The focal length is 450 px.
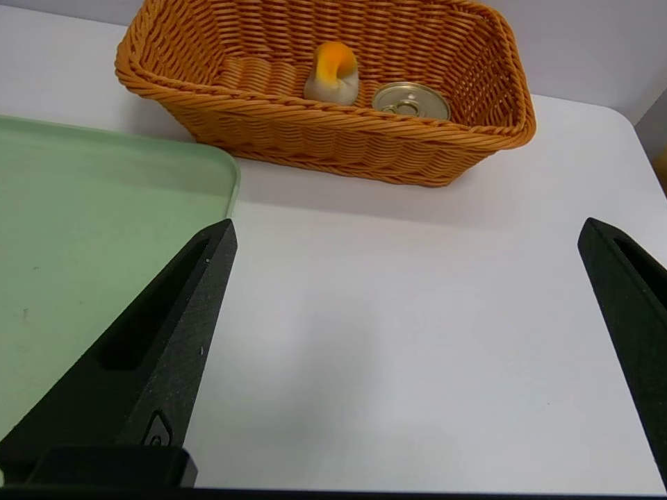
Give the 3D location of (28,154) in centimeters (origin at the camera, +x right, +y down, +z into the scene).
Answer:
(-23.3, -7.3, 36.4)

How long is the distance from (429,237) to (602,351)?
15.4 cm

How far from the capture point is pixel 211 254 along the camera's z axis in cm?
11.1

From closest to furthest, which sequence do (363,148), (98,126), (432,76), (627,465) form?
(627,465) → (363,148) → (98,126) → (432,76)

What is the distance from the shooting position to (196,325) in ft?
0.330

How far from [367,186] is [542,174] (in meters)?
0.176

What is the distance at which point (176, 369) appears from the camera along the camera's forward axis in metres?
0.088

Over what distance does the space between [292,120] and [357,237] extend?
10.2cm

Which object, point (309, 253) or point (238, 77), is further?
point (238, 77)

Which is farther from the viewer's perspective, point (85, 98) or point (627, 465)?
point (85, 98)

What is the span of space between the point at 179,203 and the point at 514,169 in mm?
302

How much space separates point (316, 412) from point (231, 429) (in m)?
0.049

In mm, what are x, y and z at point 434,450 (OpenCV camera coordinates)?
(60, 119, 262)

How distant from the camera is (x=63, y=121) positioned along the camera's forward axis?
392 mm

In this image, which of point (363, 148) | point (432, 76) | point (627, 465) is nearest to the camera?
point (627, 465)

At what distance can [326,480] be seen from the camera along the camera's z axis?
0.247m

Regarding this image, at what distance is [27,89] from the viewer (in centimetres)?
41.0

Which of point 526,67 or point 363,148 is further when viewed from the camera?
point 526,67

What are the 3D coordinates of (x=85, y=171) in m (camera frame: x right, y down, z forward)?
(-0.189, -0.060, 0.360)

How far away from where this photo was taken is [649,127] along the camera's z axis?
55.76 inches

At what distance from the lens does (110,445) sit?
0.066 metres

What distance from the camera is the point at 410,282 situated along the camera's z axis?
0.334 m

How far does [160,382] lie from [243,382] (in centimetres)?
20.5
